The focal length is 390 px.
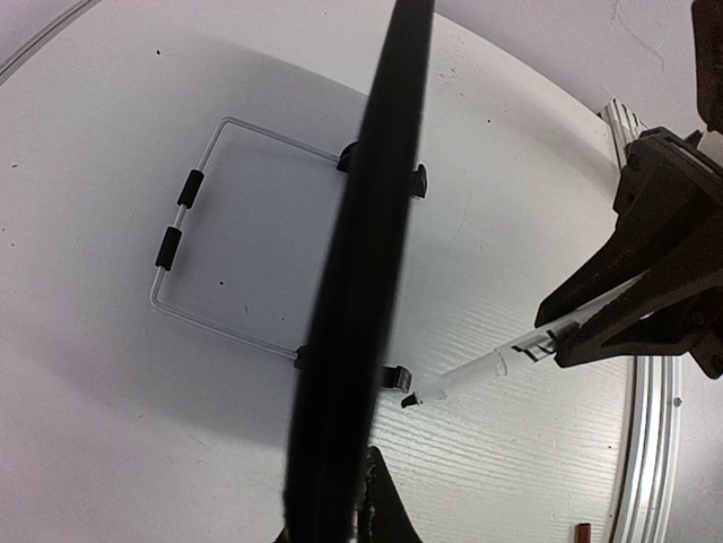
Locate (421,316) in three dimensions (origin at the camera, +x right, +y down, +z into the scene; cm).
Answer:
(5.1, 3.7, 27.5)

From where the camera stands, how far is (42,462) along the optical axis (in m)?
0.163

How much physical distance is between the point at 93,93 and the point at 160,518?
33.9 centimetres

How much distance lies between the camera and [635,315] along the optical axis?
0.101 metres

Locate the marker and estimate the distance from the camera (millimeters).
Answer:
(485, 369), 114 millimeters

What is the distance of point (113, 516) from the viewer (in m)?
0.166

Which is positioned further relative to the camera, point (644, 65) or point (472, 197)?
point (644, 65)

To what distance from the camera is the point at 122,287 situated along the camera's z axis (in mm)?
221

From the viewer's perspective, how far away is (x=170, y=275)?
23.4cm

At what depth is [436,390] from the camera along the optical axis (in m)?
0.117

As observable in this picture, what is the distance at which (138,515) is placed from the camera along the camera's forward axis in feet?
0.564

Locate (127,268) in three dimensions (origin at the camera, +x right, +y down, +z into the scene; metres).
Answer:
(-0.150, 0.003, 0.227)

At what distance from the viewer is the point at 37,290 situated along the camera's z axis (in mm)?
201

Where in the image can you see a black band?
[373, 225]

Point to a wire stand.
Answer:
(167,249)

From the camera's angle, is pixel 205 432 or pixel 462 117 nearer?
pixel 205 432

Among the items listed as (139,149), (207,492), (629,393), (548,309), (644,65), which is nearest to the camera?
(548,309)

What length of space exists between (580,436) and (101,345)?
0.377 meters

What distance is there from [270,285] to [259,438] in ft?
0.325

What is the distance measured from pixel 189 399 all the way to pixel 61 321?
0.333 ft
